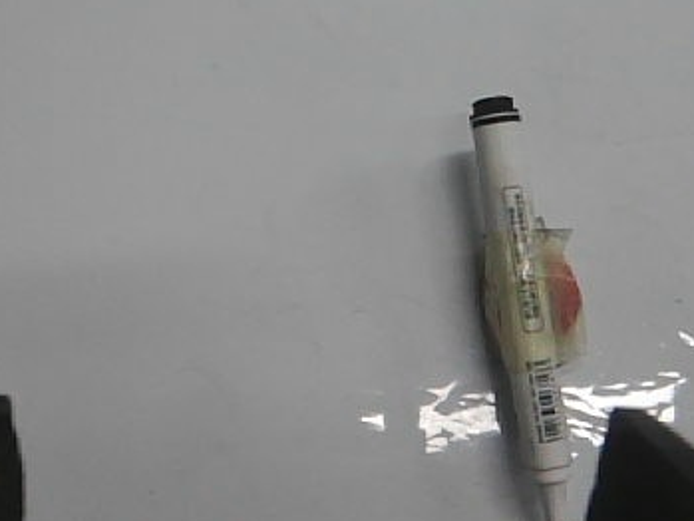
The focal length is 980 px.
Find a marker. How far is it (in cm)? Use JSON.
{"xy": [518, 275], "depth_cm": 29.9}
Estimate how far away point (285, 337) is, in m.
0.320
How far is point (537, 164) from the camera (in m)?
0.329
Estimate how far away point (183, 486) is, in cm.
31.2
